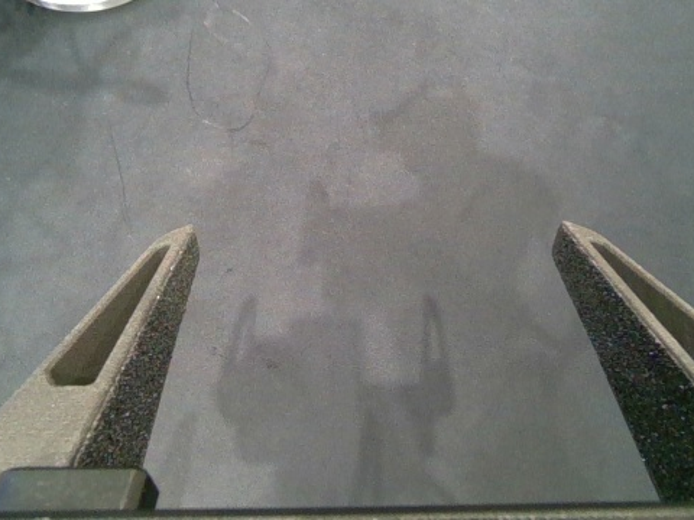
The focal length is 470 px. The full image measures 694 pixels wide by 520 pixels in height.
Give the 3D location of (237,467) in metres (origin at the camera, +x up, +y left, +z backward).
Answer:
(-0.114, 0.060, -0.255)

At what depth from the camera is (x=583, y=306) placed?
11.1 cm

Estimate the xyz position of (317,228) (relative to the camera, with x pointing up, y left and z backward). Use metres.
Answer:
(0.018, 0.017, -0.273)

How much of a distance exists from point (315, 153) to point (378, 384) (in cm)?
13.9

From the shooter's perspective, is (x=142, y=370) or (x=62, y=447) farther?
(x=142, y=370)

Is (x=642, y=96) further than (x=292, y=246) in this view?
Yes

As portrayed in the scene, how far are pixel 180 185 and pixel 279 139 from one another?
6.4 centimetres

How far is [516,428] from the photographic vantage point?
0.27m

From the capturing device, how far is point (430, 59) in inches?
11.37

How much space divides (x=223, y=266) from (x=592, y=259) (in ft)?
0.67

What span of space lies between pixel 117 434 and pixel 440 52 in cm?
28.1

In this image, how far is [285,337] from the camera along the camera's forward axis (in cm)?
26.5

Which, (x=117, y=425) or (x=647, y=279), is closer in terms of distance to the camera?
(x=117, y=425)

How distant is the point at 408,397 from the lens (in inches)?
10.45

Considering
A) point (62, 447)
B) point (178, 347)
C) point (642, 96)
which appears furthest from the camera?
point (642, 96)

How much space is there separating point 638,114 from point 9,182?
380mm

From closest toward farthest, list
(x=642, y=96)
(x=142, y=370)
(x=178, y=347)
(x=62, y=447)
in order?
(x=62, y=447), (x=142, y=370), (x=178, y=347), (x=642, y=96)

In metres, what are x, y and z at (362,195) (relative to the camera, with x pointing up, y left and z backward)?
(0.038, -0.009, -0.277)

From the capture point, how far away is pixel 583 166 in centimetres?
28.7

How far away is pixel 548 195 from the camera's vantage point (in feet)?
0.93

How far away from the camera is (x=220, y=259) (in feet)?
0.88

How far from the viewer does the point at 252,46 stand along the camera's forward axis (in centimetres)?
28.3

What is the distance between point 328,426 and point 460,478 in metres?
0.08
